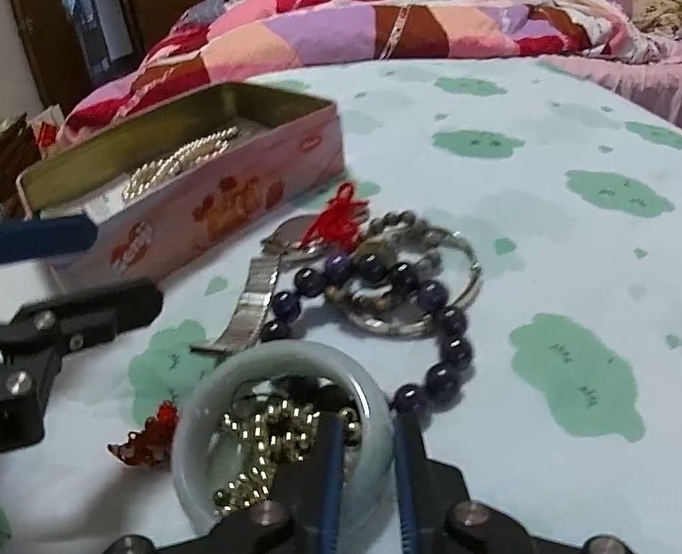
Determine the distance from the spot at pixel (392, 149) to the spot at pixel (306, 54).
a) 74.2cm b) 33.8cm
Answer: a
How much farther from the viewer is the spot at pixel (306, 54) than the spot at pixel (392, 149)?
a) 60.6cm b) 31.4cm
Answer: a
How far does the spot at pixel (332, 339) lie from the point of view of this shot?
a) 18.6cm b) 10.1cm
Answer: a
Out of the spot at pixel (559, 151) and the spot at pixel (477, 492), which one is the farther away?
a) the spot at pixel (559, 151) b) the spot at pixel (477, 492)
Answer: a
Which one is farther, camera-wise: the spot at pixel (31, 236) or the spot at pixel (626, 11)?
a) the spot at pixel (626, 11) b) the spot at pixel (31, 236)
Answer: a
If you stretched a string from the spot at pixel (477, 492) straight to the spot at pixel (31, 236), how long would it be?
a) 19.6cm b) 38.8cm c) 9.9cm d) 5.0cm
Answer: a
